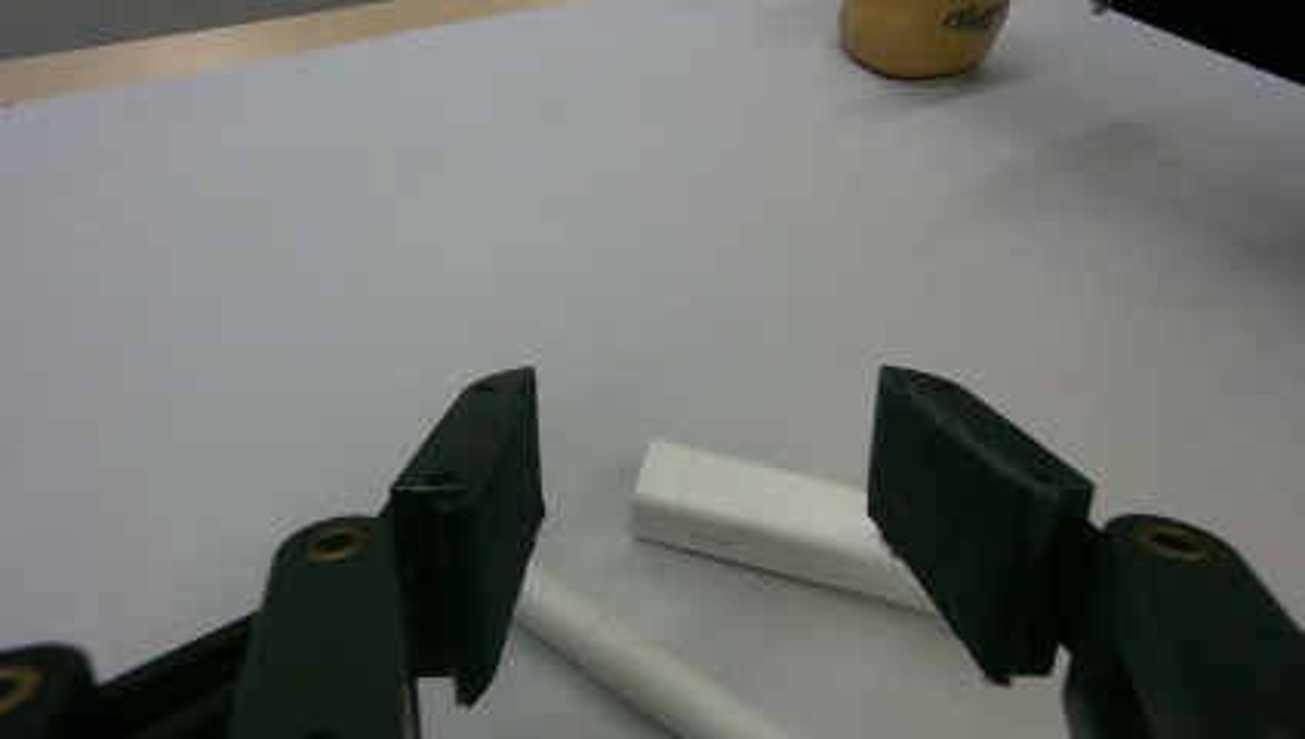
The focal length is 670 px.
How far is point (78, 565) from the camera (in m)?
0.158
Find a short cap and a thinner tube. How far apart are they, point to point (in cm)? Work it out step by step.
Short cap: pixel (660, 491), depth ≈ 16.0 cm
Thinner tube: pixel (647, 663), depth ≈ 14.3 cm
Difference across the image ≈ 3.4 cm
Depth difference = 16.0 − 14.3 = 1.7 cm
Total distance = √(difference across the image² + depth difference²) = √(3.4² + 1.7²) = 3.8 cm
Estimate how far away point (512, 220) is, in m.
0.256
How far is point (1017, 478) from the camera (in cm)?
7.2
